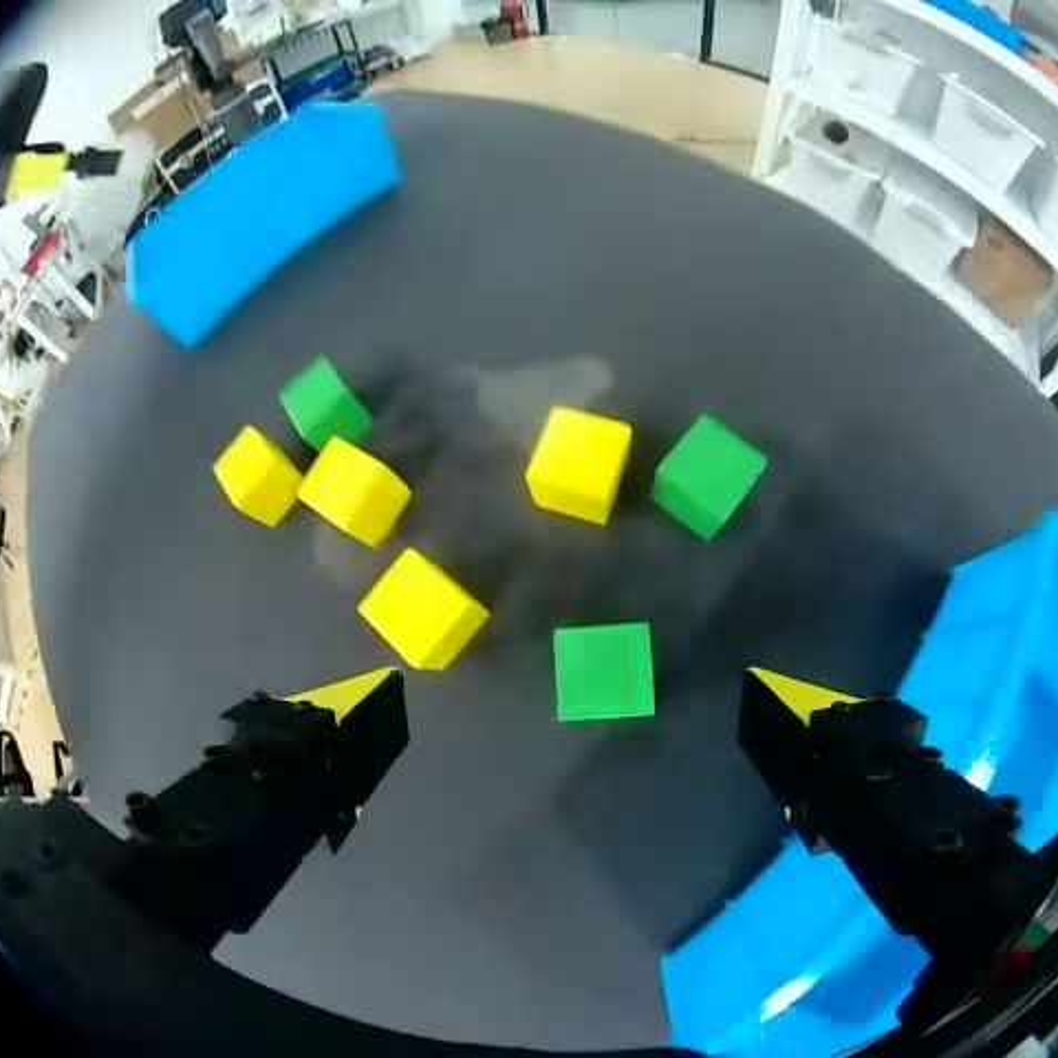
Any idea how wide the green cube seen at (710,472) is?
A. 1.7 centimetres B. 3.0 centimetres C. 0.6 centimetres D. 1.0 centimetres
B. 3.0 centimetres
